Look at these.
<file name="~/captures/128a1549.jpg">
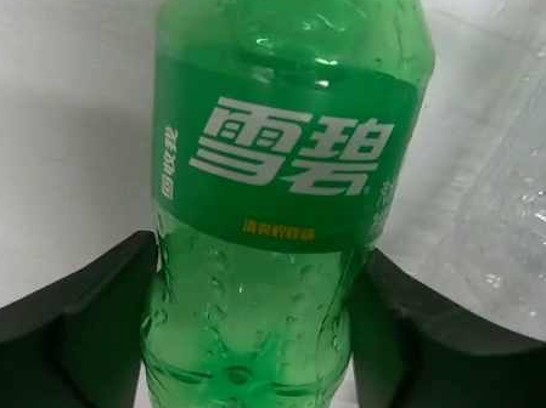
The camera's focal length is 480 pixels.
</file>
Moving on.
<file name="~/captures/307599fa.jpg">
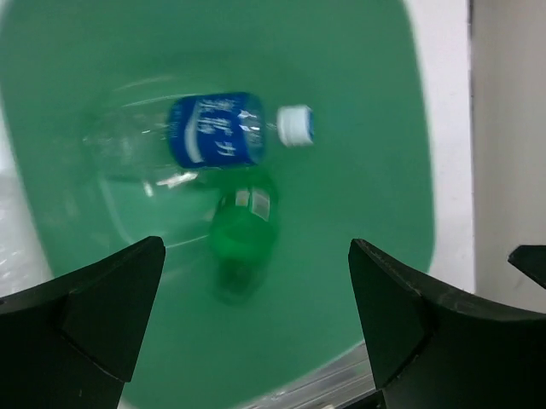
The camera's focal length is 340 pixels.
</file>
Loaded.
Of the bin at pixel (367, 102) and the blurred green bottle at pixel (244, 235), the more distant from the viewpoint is the blurred green bottle.
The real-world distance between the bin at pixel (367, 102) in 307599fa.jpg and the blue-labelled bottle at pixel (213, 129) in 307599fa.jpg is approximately 0.118 m.
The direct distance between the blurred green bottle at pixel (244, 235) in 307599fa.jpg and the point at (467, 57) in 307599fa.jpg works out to 0.545 m.
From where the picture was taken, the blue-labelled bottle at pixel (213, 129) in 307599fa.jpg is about 0.266 m away.
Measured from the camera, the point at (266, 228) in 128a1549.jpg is 0.099 m away.
